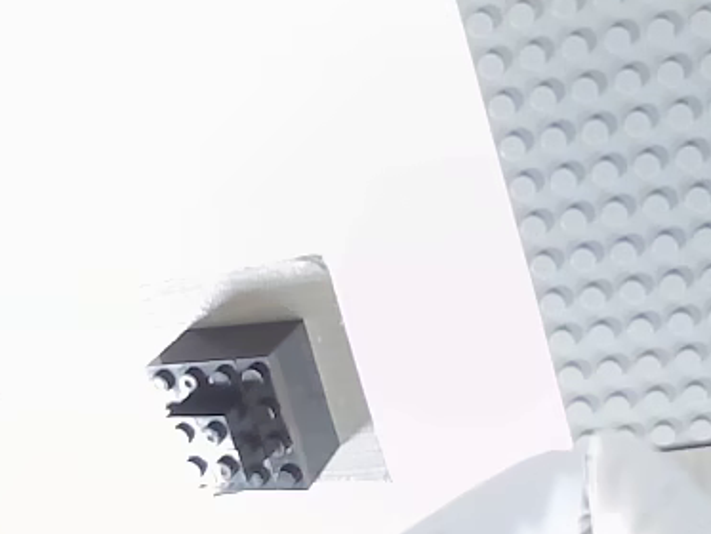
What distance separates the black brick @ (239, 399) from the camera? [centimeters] Roughly 21.9 centimetres.
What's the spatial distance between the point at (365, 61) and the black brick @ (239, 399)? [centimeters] Roughly 7.5 centimetres.
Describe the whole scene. A dark block built from studded toy bricks stands at the lower left, in a greyish patch on a very bright white surface. A grey studded baseplate fills the right side, and pale, whitish gripper parts show at the bottom edge.
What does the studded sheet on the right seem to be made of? Grey plastic
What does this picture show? A stack of dark toy bricks sits on a pale surface to the left of a grey studded baseplate.
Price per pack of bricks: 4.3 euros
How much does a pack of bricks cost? 4.3 euros
